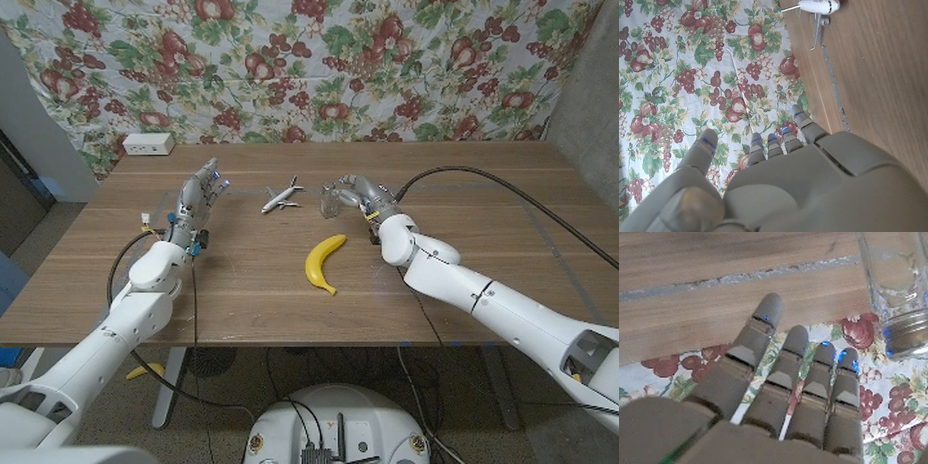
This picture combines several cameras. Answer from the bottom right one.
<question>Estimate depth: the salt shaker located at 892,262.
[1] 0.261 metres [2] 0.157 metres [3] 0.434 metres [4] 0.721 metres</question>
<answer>[2]</answer>
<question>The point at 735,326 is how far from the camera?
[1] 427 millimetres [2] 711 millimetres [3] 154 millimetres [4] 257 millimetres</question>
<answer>[1]</answer>
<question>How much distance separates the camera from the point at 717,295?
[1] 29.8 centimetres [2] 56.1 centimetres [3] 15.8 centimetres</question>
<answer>[1]</answer>
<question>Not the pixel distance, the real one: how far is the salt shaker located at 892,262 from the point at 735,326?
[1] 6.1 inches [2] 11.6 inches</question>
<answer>[2]</answer>
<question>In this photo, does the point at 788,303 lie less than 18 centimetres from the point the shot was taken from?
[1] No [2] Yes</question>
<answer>[1]</answer>
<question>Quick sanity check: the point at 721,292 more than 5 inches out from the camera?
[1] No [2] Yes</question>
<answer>[2]</answer>
